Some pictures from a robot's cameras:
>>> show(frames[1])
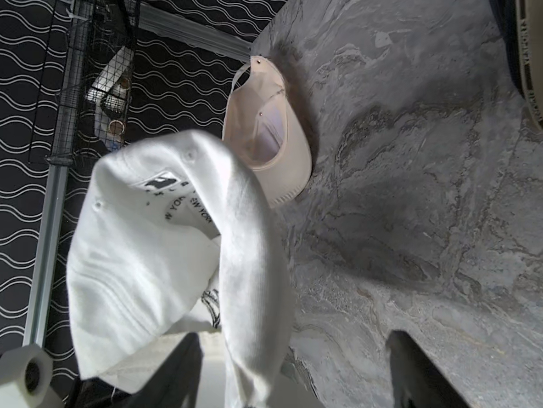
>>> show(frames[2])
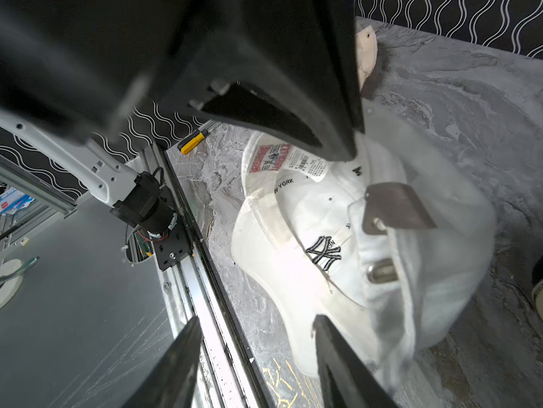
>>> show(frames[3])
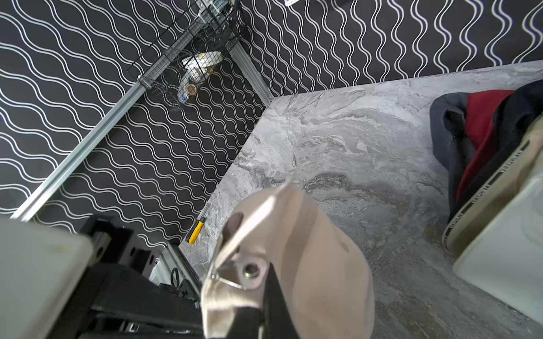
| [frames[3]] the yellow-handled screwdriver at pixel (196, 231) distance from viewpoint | 668mm |
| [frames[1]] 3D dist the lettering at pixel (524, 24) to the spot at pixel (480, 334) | 248mm |
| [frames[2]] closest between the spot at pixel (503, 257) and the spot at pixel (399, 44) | the spot at pixel (503, 257) |
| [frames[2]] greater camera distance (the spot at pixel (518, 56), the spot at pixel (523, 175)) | the spot at pixel (518, 56) |
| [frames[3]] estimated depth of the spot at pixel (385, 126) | 484mm |
